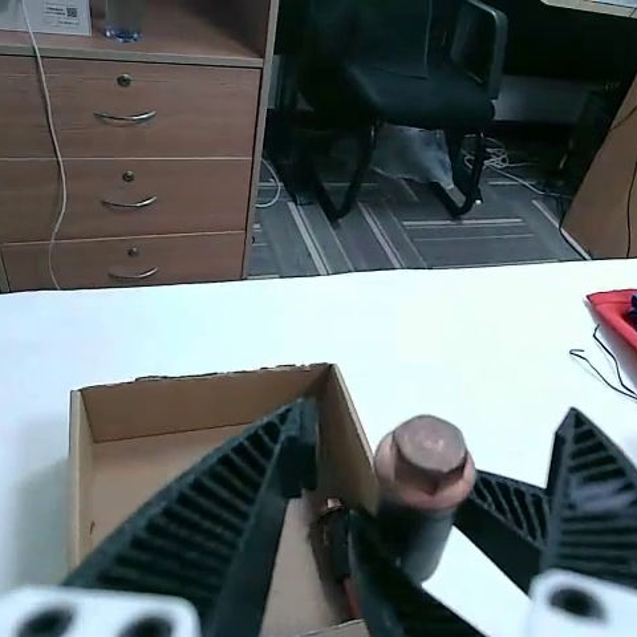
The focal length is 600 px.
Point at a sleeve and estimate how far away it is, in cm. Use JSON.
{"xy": [421, 532], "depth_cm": 13.2}
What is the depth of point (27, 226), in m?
1.132
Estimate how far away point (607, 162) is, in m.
1.795
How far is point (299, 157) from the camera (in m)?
1.901
